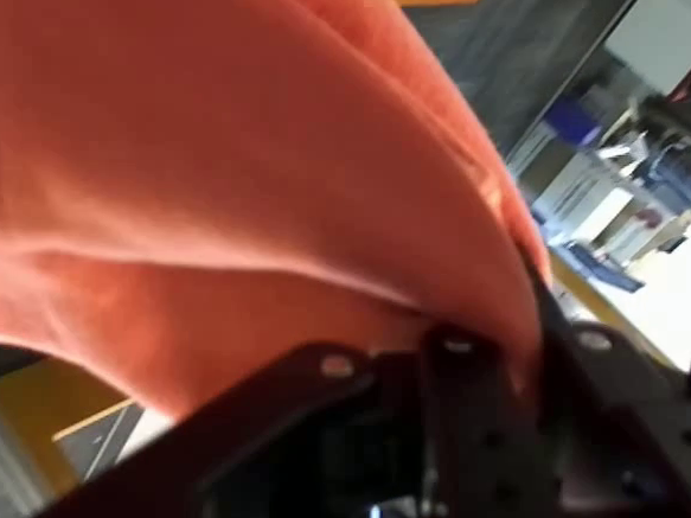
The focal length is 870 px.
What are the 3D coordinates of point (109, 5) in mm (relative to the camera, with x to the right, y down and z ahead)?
(-38, -41, 136)

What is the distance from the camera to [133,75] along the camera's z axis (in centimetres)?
13.7

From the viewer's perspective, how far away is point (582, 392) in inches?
4.69

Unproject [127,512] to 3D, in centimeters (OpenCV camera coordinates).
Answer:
(-2.3, 2.7, 9.3)

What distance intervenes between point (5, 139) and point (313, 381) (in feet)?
0.227

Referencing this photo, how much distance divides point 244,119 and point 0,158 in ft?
0.143

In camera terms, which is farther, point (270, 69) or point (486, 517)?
point (270, 69)

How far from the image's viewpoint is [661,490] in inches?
3.72

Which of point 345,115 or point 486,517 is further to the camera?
point 345,115

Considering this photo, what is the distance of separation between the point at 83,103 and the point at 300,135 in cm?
3.6

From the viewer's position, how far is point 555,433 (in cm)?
13.2

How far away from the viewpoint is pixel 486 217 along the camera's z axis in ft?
0.453

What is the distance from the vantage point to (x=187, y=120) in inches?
5.40

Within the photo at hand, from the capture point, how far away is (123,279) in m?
0.167

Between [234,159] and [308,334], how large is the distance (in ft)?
0.124

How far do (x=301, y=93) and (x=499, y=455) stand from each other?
6.6 centimetres

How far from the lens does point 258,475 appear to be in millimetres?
103

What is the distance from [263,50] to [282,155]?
17mm

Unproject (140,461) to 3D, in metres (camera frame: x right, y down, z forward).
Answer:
(-0.024, 0.023, 0.101)

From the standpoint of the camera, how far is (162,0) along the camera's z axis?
13.6cm
